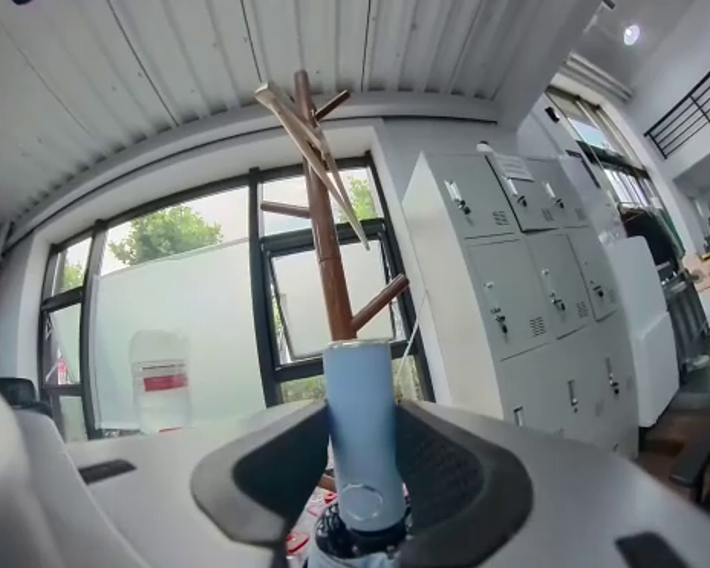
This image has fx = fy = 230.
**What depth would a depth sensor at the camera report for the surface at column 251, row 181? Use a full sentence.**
By my estimate, the surface at column 251, row 181 is 5 feet from the camera.

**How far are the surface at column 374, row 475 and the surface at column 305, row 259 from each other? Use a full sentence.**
From the surface at column 374, row 475 to the surface at column 305, row 259 it is 5 feet.

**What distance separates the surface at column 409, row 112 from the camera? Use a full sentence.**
The range from the camera to the surface at column 409, row 112 is 5 feet.

